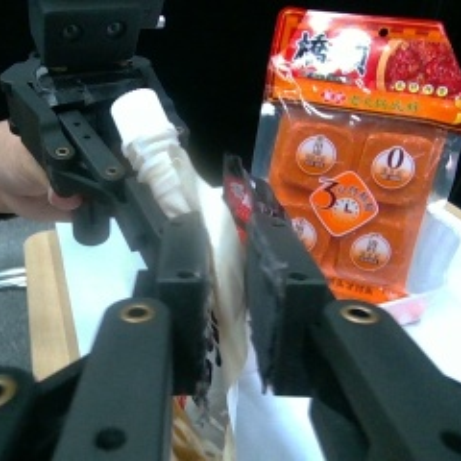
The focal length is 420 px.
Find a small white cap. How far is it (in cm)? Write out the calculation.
Location: (139, 114)
Endpoints: (115, 125), (160, 107)
Size in pixels = √((160 - 115)² + (125 - 107)²) = 48 px
Real size ≈ 1.6 cm
Depth = focal length · real size / size in pixels = 420 · 1.6 / 48 = 14.0 cm
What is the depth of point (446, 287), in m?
0.437
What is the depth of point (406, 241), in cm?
38.5
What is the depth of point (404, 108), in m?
0.366
